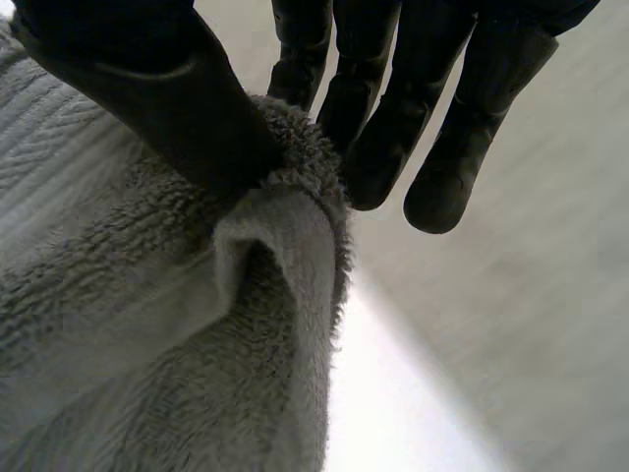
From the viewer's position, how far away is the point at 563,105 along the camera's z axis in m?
0.414

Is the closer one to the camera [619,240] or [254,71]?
[619,240]

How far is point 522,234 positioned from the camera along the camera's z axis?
0.446 m

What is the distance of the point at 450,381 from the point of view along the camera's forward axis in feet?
1.547

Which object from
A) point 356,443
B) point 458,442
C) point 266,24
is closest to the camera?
point 356,443

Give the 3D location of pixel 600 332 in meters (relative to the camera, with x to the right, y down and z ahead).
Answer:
(0.317, 0.110, 0.420)

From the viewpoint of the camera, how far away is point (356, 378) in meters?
0.351

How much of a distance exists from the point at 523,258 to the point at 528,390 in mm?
162

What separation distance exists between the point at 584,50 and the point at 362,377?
0.405 m

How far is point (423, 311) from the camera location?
0.515m

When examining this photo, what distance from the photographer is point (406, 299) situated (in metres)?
0.524

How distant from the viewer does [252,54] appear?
0.601 meters

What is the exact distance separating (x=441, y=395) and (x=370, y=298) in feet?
0.438

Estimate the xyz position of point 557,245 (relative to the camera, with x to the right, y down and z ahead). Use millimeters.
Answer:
(276, 14, 430)

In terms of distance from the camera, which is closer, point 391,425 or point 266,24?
point 391,425

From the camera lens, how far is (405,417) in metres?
0.359

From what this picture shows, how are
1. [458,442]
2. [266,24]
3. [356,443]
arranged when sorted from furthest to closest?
[266,24], [458,442], [356,443]

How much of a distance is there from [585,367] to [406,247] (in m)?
0.240

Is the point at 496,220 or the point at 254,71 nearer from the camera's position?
the point at 496,220

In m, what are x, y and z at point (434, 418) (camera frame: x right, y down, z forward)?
(0.126, 0.189, 0.391)

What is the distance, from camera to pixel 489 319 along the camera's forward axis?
0.475 metres

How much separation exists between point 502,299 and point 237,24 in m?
0.556

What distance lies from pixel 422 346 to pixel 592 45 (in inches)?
14.90
